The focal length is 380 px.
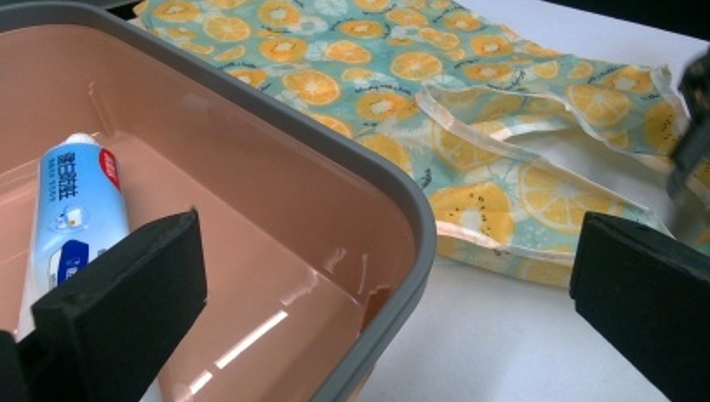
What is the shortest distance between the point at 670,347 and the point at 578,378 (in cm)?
13.9

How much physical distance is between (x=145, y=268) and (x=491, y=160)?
0.214m

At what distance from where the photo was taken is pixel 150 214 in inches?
8.96

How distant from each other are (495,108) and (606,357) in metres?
0.164

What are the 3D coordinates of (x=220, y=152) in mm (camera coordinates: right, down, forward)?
(-76, -27, 212)

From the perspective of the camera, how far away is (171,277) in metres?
0.073

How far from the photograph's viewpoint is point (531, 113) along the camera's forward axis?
0.867 feet

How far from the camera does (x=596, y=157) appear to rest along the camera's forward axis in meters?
0.263

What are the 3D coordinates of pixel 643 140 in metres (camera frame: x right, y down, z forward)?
(0.212, -0.045, 0.276)

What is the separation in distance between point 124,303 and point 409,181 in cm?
9.9

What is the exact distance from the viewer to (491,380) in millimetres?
177

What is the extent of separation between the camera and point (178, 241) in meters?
0.075

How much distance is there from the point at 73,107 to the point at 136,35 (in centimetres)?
8.2

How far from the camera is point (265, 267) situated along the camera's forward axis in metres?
0.210

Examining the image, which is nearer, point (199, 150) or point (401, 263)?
point (401, 263)

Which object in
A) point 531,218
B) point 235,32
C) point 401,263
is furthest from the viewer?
point 235,32

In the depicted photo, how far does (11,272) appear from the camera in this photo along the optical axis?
19.7 centimetres

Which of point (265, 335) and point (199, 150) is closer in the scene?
point (265, 335)

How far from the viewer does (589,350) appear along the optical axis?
19.0 centimetres

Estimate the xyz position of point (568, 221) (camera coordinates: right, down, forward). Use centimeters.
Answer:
(12.4, 1.2, 21.9)

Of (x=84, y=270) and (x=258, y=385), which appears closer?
(x=84, y=270)

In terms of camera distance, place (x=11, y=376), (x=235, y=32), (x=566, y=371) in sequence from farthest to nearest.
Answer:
(x=235, y=32) > (x=566, y=371) > (x=11, y=376)

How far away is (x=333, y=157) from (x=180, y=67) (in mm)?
104
